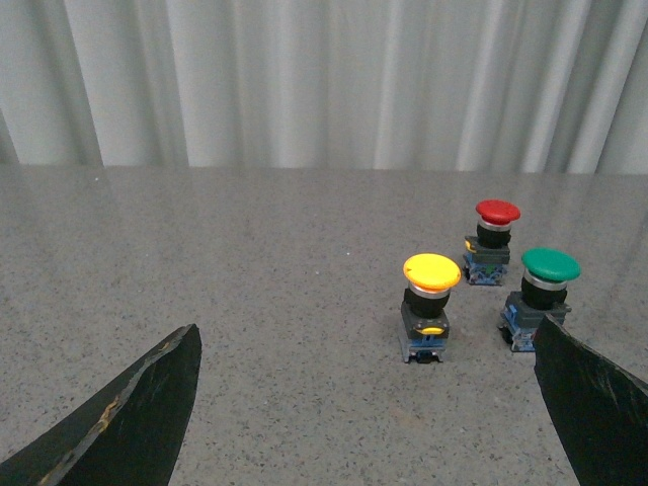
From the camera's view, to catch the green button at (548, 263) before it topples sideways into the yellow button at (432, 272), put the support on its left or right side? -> left
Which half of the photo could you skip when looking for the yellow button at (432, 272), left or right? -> left
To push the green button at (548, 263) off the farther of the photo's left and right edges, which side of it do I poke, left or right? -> right
